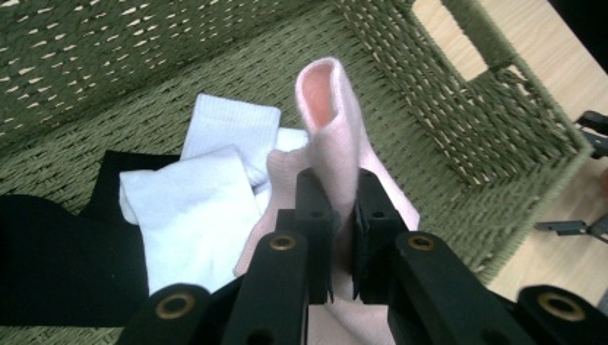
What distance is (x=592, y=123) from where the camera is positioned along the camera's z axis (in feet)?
1.05

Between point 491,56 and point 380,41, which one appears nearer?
point 491,56

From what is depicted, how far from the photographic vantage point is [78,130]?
0.793 ft

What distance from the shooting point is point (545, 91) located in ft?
0.72

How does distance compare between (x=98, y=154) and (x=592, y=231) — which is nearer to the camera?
(x=98, y=154)

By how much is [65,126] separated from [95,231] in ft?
0.31

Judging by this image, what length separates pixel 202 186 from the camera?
8.96 inches

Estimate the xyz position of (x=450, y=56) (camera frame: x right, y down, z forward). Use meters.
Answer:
(0.173, -0.137, 0.372)

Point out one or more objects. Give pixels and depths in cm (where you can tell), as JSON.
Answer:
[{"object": "pink sock", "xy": [331, 129]}, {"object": "black cloth", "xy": [53, 260], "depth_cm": 20.3}]

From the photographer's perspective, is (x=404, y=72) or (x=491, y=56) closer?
(x=491, y=56)

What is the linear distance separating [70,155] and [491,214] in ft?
1.03

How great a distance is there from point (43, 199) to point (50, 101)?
0.07 m

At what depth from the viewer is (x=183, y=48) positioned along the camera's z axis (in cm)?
26.3

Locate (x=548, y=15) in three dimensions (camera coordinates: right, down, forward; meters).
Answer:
(0.341, -0.219, 0.438)

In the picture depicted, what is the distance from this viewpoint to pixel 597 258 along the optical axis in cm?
35.3

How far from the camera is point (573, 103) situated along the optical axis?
41.0 centimetres

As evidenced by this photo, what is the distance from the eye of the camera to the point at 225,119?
0.865ft

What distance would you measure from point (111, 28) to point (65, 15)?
28mm
